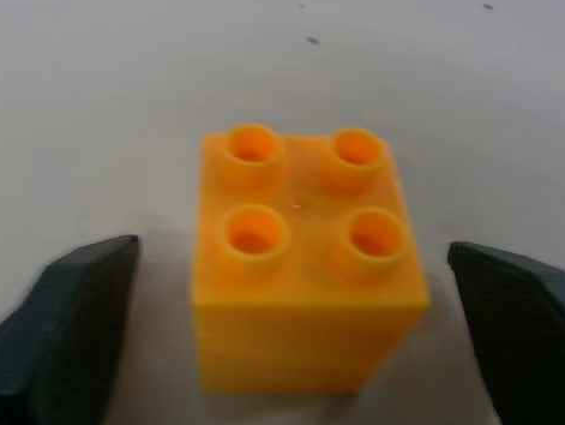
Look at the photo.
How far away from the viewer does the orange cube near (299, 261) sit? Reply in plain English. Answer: The orange cube near (299, 261) appears at a camera distance of 2.9 inches.
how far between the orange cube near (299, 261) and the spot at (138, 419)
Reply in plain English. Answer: distance from the orange cube near (299, 261) to the spot at (138, 419) is roughly 1.7 inches
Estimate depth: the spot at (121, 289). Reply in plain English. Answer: From the viewpoint of this photo, the spot at (121, 289) is 3.4 inches away.
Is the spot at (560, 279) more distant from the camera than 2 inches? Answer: yes
